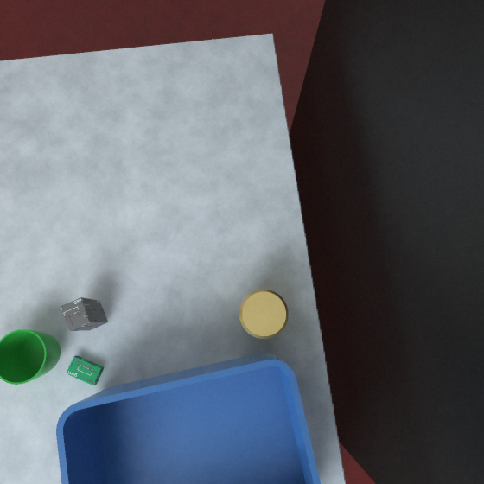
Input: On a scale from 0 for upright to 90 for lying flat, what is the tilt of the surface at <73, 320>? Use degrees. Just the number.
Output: 90
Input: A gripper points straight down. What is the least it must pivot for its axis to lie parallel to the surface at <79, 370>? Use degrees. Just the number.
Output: 90
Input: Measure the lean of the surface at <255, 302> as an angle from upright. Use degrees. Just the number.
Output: 90
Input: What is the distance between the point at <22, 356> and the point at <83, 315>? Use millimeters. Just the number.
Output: 171
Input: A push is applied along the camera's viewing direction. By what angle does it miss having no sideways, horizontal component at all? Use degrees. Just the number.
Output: 12
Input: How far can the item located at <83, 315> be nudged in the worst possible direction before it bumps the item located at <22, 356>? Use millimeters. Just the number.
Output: 50
